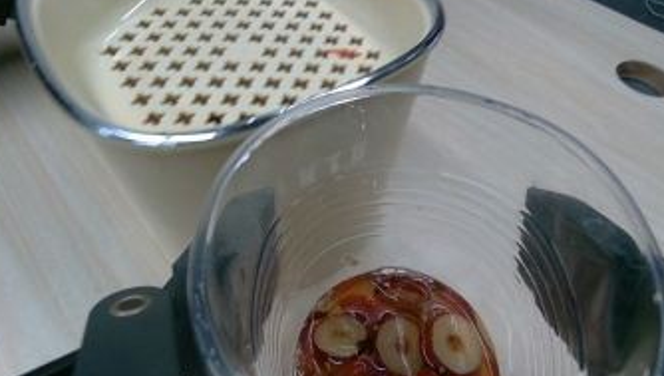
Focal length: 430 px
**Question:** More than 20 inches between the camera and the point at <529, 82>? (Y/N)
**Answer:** N

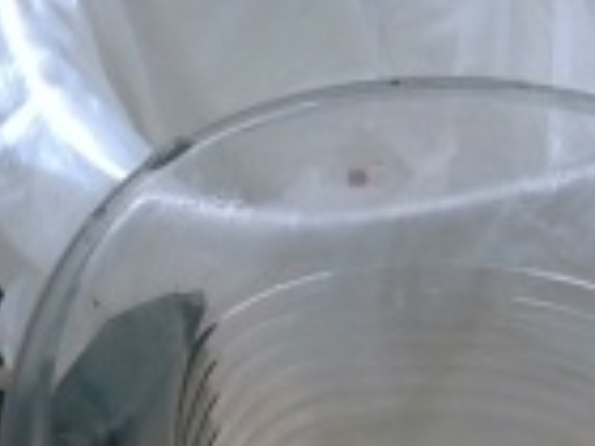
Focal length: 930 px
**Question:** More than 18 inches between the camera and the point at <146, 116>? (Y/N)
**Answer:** N

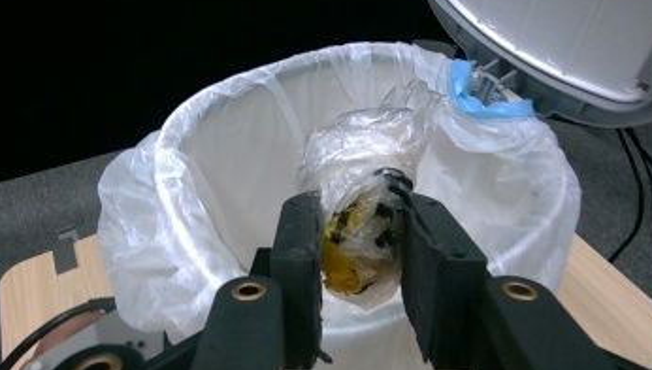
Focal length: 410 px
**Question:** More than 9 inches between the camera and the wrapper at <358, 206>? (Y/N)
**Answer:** N

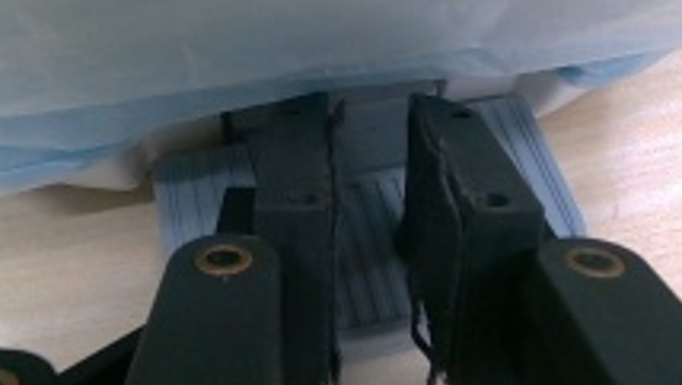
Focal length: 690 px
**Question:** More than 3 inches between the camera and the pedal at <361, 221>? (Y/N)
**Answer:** Y

